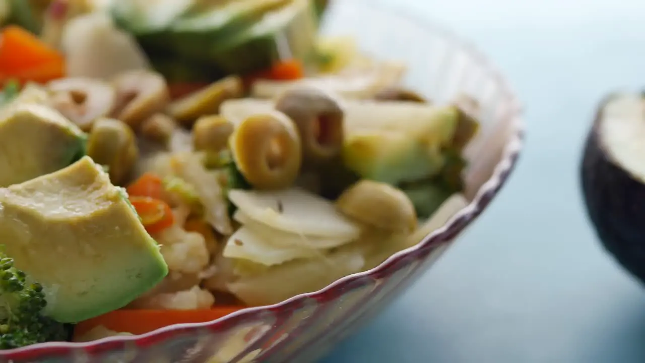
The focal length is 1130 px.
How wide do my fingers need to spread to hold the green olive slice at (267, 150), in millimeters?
Around 17 mm, I'd say.
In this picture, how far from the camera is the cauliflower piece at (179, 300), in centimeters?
The cauliflower piece at (179, 300) sits about 26.2 cm away.
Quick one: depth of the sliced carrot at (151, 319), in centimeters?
25.6 cm from the camera.
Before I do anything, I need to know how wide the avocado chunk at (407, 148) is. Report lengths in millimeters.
Maybe 23 mm.
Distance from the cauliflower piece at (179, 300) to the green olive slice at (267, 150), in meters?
Approximately 0.044 m.
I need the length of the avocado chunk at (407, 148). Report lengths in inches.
My estimate is 1.4 in.
